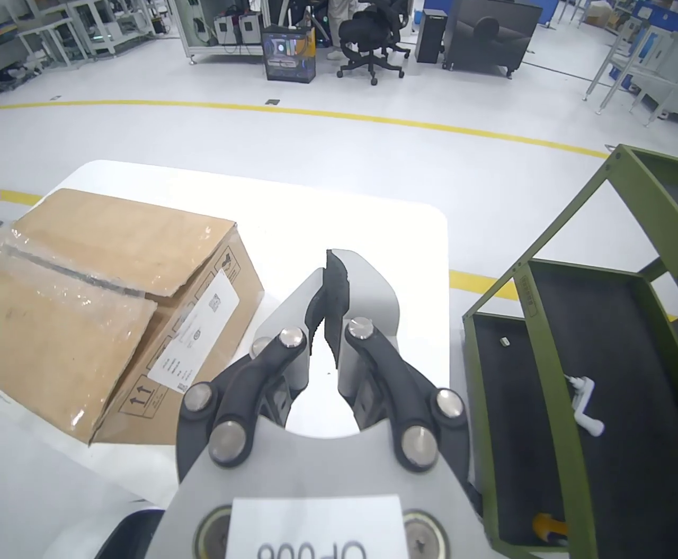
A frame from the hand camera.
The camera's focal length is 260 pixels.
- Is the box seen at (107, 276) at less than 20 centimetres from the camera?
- No.
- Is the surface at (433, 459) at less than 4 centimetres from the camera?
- No.
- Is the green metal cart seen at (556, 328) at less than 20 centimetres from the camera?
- No.
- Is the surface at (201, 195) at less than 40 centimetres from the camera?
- No.
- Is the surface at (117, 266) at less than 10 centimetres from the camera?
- No.
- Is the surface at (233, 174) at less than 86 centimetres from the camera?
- No.
